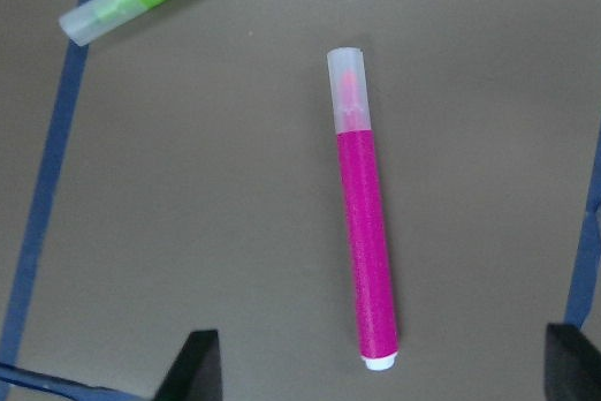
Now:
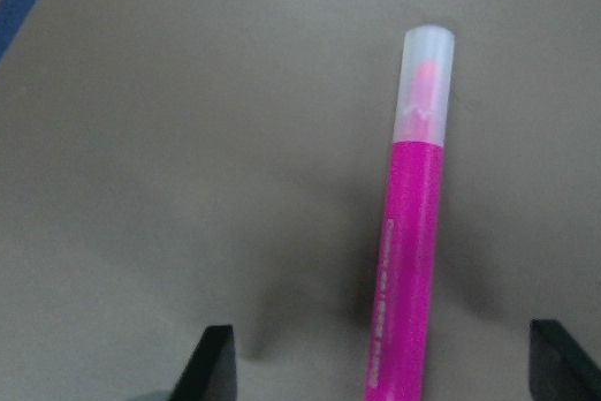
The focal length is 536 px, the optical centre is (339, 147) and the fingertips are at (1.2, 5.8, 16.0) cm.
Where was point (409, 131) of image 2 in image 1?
[342, 126]
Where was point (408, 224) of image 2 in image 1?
[356, 194]
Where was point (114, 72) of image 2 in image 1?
[140, 136]
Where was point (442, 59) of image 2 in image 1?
[355, 68]
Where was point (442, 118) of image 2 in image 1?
[365, 109]
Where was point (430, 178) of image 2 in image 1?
[364, 155]
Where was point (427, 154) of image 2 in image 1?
[358, 139]
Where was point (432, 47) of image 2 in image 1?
[346, 62]
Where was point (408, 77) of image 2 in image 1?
[334, 87]
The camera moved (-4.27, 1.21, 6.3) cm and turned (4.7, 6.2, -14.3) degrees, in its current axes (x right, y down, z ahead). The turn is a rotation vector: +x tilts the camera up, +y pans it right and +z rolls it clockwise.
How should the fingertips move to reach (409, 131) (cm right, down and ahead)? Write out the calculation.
Match in image 1: (342, 126)
Lens distortion: small
With the camera's turn undone = (342, 126) rotated by (-4.7, -6.2, 14.3) degrees = (284, 164)
Shift in x = 284 - 409 = -125 px
Pixels from centre = 284 - 339 = -55 px
Depth = (focal length * move right - pixels from centre * move ahead) / shift = (536 * (-4.27) - (-55) * 6.3) / (-125) = (-2288.72 - (-346.5)) / (-125) = -1942.22 / (-125) = 15.5 cm
Right of the camera = (x - centre x) * depth / focal length = (409 - 339) * 15.5 / 536 = 2.0 cm
Down from the camera = (y - centre y) * depth / focal length = (131 - 147) * 15.5 / 536 = -0.5 cm
From the fingertips = (right, down, depth) - fingertips = (2.0, -0.5, 15.5) - (1.2, 5.8, 16.0) = (0.8, -6.3, -0.5) cm
Would the fingertips close on that exact spot? no
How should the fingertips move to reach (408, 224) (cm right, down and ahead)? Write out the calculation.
Match in image 1: (356, 194)
Lens distortion: small
With the camera's turn undone = (356, 194) rotated by (-4.7, -6.2, 14.3) degrees = (280, 234)
Shift in x = 280 - 408 = -128 px
Pixels from centre = 280 - 339 = -59 px
Depth = (focal length * move right - pixels from centre * move ahead) / shift = (536 * (-4.27) - (-59) * 6.3) / (-128) = (-2288.72 - (-371.7)) / (-128) = -1917.02 / (-128) = 15.0 cm
Right of the camera = (x - centre x) * depth / focal length = (408 - 339) * 15.0 / 536 = 1.9 cm
Down from the camera = (y - centre y) * depth / focal length = (224 - 147) * 15.0 / 536 = 2.2 cm
From the fingertips = (right, down, depth) - fingertips = (1.9, 2.2, 15.0) - (1.2, 5.8, 16.0) = (0.7, -3.6, -1.0) cm
Would the fingertips close on that exact spot? no
